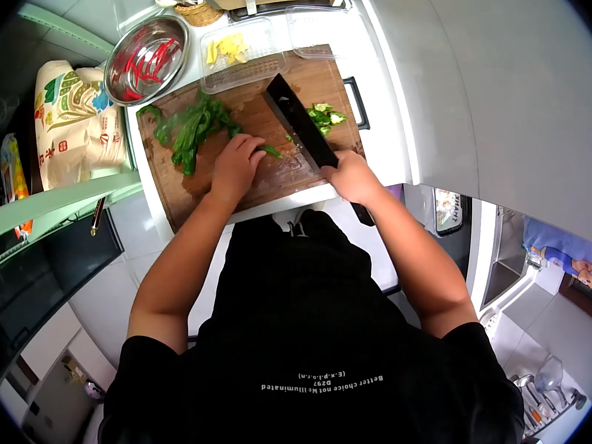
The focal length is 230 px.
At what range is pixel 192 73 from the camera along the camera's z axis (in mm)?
377

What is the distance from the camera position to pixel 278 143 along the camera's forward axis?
0.420 meters

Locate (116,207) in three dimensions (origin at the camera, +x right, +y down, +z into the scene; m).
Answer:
(-1.218, -0.092, 1.186)

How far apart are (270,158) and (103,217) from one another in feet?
3.912

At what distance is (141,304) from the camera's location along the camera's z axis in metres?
0.232

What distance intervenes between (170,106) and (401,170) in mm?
530

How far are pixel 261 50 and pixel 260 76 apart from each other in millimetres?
89

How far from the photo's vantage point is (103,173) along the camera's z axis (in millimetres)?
431

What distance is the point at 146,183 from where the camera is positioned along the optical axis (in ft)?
1.450

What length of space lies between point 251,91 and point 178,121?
152mm

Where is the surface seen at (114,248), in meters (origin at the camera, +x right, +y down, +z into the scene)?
(-1.056, 0.158, 1.009)

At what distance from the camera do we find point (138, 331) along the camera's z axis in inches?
7.97

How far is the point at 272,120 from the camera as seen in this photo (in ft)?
1.326

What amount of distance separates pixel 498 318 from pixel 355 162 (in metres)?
1.010

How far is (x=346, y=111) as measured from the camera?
414 mm

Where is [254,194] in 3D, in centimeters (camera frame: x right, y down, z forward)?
(-8.3, -5.5, 44.4)

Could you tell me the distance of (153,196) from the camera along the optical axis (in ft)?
1.432
